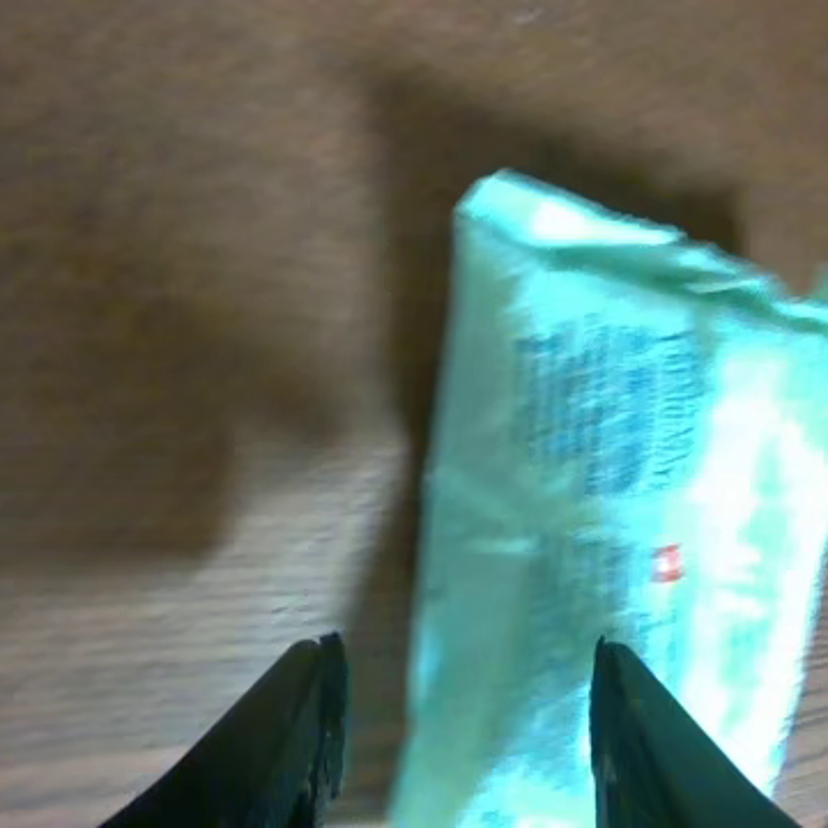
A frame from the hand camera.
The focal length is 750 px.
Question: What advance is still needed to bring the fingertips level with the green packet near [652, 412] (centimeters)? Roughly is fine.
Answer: 2 centimeters

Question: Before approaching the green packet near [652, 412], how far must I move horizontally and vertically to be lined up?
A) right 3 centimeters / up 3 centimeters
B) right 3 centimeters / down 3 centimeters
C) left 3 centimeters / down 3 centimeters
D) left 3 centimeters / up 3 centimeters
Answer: A

